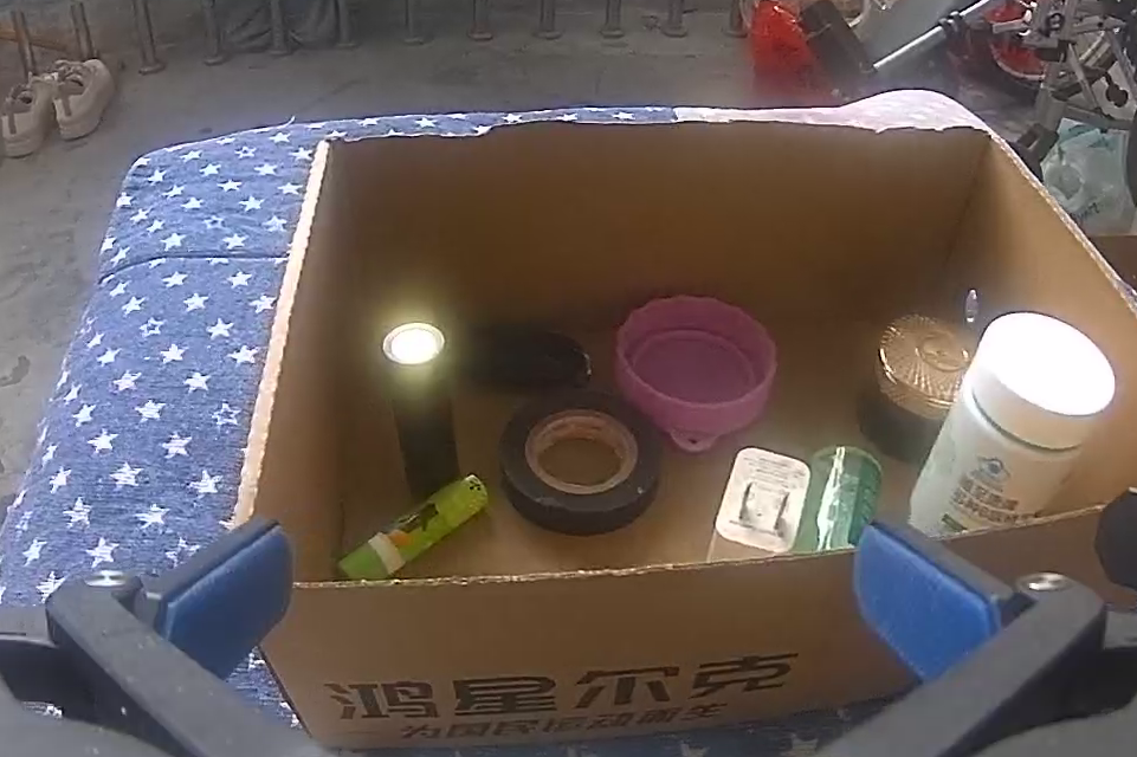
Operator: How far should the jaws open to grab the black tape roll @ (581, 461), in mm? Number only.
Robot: 66
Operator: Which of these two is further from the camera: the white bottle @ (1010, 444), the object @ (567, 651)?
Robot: white bottle
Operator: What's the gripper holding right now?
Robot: Nothing, it's empty.
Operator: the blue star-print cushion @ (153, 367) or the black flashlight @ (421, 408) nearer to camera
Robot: black flashlight
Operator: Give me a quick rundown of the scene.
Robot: An open cardboard box with Chinese lettering on its front sits on blue fabric printed with white stars. Inside are assorted items, including a lit flashlight, a roll of black tape, a pink round container, a green lighter-like item and a white bottle. Two gripper fingers with blue pads are in front, and shoes and other clutter are on the floor behind.
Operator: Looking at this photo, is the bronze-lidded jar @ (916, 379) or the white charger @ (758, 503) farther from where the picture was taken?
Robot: bronze-lidded jar
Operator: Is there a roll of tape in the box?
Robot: Yes, there's a black roll of tape in the box.
